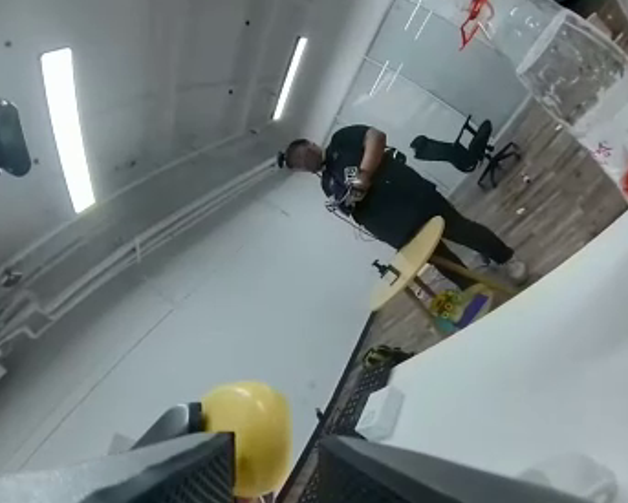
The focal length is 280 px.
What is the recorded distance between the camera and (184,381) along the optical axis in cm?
230.5

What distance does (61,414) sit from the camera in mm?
1586

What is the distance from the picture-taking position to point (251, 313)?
3.109m

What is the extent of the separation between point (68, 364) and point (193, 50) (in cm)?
383.6

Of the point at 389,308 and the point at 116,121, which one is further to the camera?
the point at 389,308

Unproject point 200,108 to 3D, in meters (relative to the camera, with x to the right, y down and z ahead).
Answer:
(-1.564, -2.128, 3.670)

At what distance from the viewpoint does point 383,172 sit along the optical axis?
4.848 ft

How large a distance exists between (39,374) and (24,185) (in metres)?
1.841

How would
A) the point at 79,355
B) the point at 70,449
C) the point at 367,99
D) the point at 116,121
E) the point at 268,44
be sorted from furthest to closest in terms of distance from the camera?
the point at 367,99, the point at 268,44, the point at 116,121, the point at 79,355, the point at 70,449

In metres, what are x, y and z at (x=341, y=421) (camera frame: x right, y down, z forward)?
(0.071, 0.369, 0.536)

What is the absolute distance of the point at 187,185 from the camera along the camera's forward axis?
3.784 metres

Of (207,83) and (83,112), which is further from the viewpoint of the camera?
(207,83)

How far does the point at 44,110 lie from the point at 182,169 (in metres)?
2.237

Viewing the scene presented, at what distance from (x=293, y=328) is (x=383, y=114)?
3.700 metres

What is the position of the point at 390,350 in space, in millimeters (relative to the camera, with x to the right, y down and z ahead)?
(589, 718, 1959)

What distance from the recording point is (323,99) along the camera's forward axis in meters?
4.741

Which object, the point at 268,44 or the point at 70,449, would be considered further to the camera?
the point at 268,44

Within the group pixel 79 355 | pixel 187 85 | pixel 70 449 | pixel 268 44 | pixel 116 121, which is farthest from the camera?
pixel 268 44

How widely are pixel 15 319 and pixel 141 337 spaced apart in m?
1.235

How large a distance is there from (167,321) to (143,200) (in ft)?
5.766

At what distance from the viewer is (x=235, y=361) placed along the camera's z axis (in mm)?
2664

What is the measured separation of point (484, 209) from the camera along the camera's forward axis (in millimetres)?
2807

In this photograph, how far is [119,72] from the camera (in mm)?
2201
